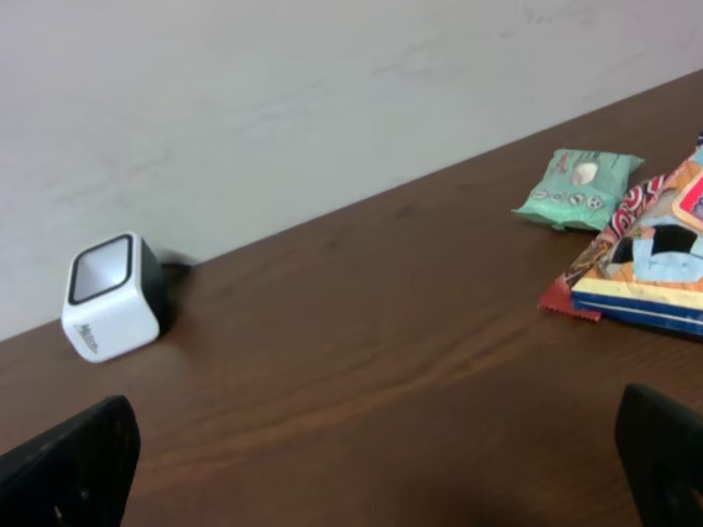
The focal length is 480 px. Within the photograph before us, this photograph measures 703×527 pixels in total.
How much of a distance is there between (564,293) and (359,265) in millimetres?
209

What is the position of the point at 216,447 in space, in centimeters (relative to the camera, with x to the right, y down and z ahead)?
(-9.7, 13.2, 34.5)

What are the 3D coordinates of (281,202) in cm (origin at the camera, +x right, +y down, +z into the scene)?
(-8.6, -7.6, 59.8)

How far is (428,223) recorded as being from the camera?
50.0 centimetres

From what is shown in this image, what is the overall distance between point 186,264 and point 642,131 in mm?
563

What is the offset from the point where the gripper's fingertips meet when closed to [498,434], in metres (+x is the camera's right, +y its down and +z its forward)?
(0.082, 0.064, 0.176)

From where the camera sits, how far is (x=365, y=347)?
1.231 feet

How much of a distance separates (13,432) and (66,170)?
0.283m

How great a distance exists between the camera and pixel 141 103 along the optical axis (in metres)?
0.525

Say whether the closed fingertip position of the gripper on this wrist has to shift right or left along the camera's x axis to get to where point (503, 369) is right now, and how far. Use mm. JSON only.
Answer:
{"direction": "right", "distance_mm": 97}

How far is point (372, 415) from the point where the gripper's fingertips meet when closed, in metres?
0.232

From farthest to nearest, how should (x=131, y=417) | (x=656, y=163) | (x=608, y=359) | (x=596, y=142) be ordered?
1. (x=596, y=142)
2. (x=656, y=163)
3. (x=608, y=359)
4. (x=131, y=417)

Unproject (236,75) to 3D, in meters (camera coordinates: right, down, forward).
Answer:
(-0.126, -0.207, 0.523)

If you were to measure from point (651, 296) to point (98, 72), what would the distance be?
0.548 meters

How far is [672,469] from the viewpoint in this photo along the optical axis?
0.255 feet

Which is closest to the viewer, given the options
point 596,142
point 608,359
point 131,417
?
point 131,417

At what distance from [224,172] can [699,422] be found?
555 millimetres

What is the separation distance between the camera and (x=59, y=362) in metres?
0.542

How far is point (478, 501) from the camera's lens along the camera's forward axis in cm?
24.4

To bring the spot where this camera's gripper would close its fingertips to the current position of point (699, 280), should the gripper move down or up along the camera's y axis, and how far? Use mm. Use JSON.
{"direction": "up", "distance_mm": 25}

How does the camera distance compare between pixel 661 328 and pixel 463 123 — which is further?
pixel 463 123

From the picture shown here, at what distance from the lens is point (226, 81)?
1.721 feet

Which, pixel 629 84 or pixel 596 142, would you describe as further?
pixel 629 84

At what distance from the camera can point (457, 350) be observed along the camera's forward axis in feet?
1.104

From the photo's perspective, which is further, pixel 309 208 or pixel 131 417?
pixel 309 208

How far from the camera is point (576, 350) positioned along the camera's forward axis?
0.979 feet

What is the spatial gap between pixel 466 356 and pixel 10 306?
600 mm
